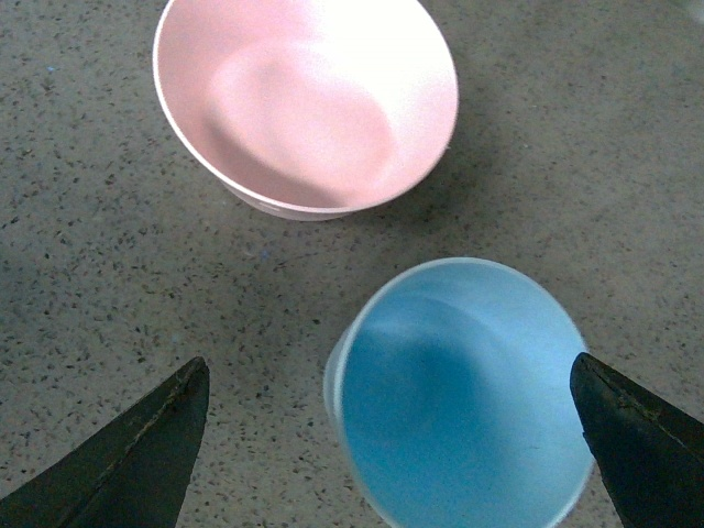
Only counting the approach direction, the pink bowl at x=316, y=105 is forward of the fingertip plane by 15 centimetres.
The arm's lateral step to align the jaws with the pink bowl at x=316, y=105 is 3 centimetres to the left.
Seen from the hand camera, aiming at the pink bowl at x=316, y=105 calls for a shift up.
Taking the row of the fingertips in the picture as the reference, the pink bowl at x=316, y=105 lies above it.
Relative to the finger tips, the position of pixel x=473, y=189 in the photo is higher.
